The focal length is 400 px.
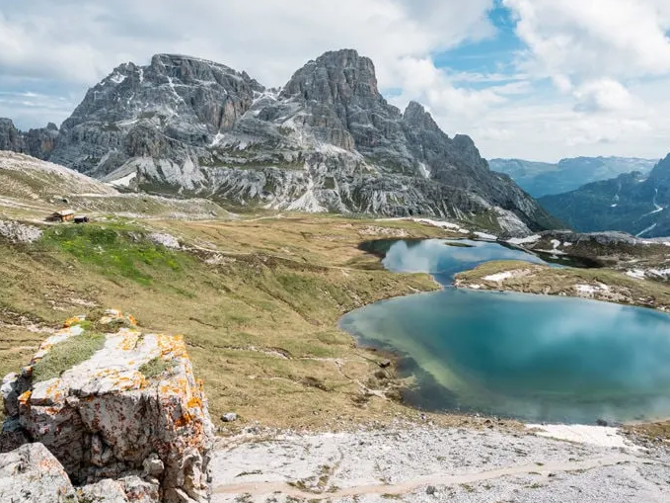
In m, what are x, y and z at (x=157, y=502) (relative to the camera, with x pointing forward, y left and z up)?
(16.80, 7.05, -10.12)

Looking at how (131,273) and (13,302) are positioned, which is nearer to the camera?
(13,302)

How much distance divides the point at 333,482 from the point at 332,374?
28.5m

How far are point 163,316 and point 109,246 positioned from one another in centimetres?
2277

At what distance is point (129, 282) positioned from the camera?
66.4 meters

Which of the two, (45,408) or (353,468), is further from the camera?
(353,468)

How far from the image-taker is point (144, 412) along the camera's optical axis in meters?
16.8

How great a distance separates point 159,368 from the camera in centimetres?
1794

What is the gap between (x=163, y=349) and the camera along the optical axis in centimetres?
1958

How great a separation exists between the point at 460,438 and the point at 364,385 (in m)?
17.1

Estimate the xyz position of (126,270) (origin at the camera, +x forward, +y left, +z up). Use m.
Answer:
(69.01, 34.07, -3.19)

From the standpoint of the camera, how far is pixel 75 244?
68299 millimetres

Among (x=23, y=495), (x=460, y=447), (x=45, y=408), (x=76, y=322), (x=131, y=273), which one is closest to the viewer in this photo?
(x=23, y=495)

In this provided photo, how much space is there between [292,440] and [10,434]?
885 inches

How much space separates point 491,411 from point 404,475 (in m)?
26.2

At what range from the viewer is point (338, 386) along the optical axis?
51896 millimetres

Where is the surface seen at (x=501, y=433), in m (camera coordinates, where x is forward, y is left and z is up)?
(42.40, -18.49, -20.04)

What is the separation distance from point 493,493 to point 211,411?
25005 mm

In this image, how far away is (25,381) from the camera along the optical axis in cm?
1754

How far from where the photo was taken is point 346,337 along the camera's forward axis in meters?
70.0

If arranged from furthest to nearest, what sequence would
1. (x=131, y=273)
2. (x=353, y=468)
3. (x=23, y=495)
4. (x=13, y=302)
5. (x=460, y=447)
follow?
(x=131, y=273) > (x=13, y=302) > (x=460, y=447) > (x=353, y=468) > (x=23, y=495)

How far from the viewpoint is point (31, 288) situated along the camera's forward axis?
5345 centimetres

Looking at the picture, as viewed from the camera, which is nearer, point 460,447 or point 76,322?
point 76,322
